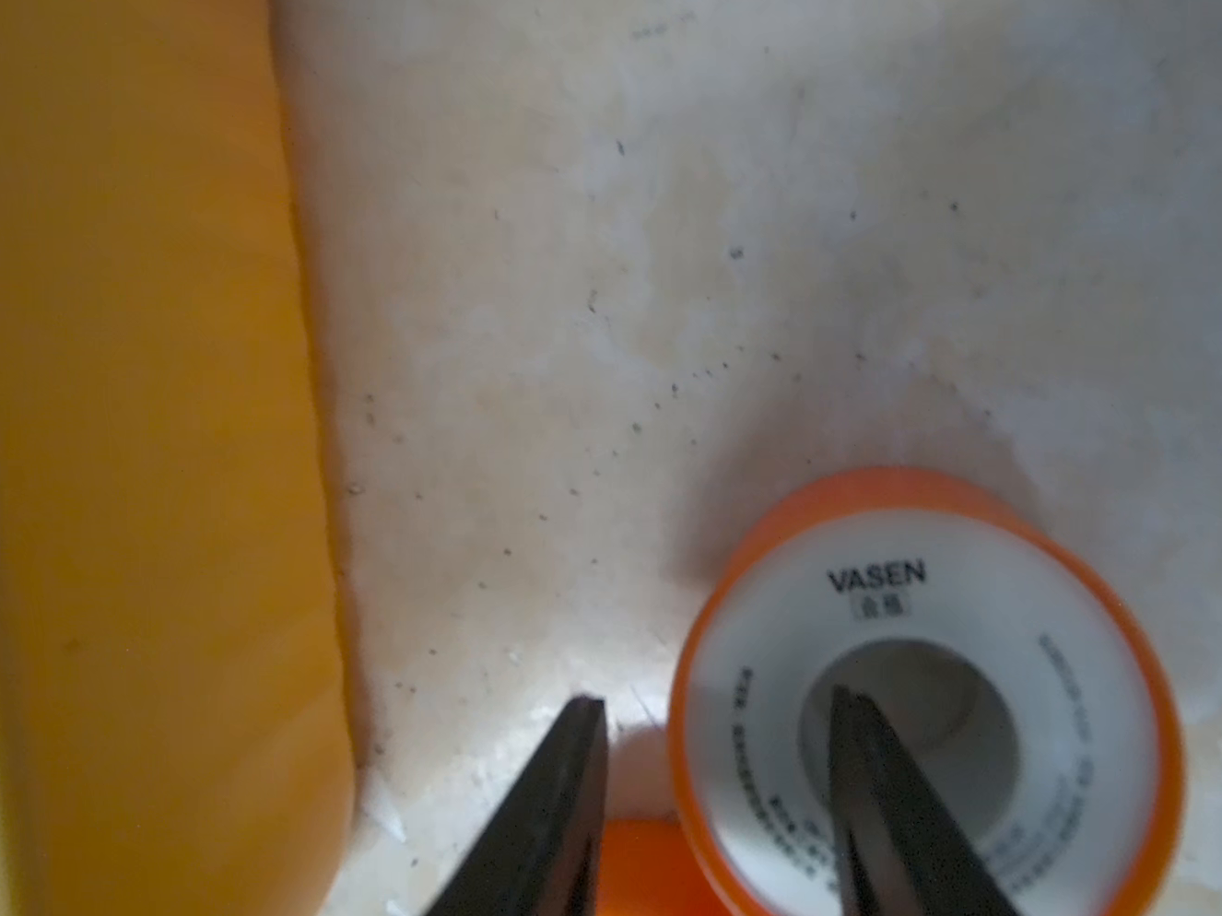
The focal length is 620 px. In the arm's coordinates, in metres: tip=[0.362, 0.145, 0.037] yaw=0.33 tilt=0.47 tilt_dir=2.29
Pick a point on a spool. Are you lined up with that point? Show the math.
Spool: at (896, 590)
Spot straight below the gripper: (696, 733)
Offset right in the picture ~ 0.028 m
Offset up in the picture ~ 0.023 m
Picture right, in the arm's axes = (cos(yaw), sin(yaw)) = (cos(0.33), sin(0.33)) = (0.946, 0.324)
Picture up, in the arm's axes = (-sin(yaw), cos(yaw)) = (-0.324, 0.946)
Move = offset right * picture right + offset up * picture up = 0.028 * (0.946, 0.324) + 0.023 * (-0.324, 0.946) = (0.019, 0.031) m
New position = tip + move = (0.362, 0.145) + (0.019, 0.031) = (0.381, 0.176) m
Length of the move = sqrt(0.019**2 + 0.031**2) = 0.036 m
Lined up (within 0.02 m)? 0.036 >= 0.02, so no
